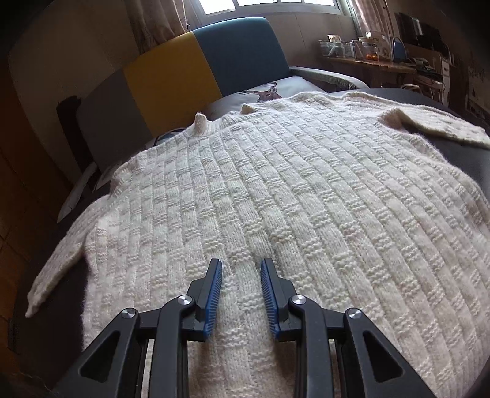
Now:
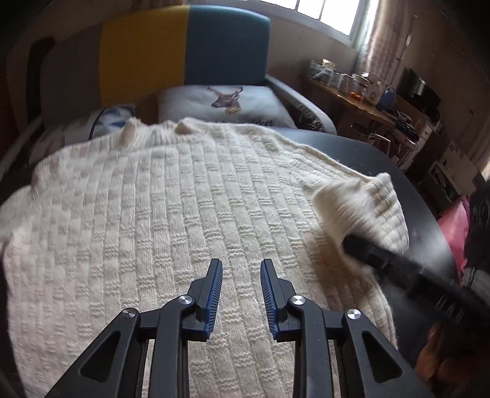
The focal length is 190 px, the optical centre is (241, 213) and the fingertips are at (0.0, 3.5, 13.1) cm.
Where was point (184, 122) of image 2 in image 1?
[247, 105]
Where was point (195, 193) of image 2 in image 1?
[281, 140]
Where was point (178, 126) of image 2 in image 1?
[242, 109]
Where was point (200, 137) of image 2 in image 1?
[265, 111]
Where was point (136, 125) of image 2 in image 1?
[205, 117]
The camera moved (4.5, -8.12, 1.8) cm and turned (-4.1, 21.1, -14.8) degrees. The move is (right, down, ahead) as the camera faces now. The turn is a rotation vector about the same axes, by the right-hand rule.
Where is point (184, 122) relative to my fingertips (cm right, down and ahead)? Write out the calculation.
Same point in image 1: (247, 105)
Lens distortion: too large to triangulate
Estimated depth ≈ 27.1 cm
Right of the camera ≈ -9.1 cm
Down from the camera ≈ -14.6 cm
From the fingertips = (right, down, depth) - fingertips = (-9.1, -14.6, 27.1) - (0.0, 3.5, 13.1) = (-9.1, -18.1, 14.0) cm
If I closed now, would that point be between the fingertips? no
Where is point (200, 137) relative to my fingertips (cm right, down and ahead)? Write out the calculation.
Same point in image 1: (265, 111)
Lens distortion: too large to triangulate
Estimated depth ≈ 27.2 cm
Right of the camera ≈ -6.3 cm
Down from the camera ≈ -11.7 cm
From the fingertips = (right, down, depth) - fingertips = (-6.3, -11.7, 27.2) - (0.0, 3.5, 13.1) = (-6.3, -15.2, 14.1) cm
If I closed now, would that point be between the fingertips? no
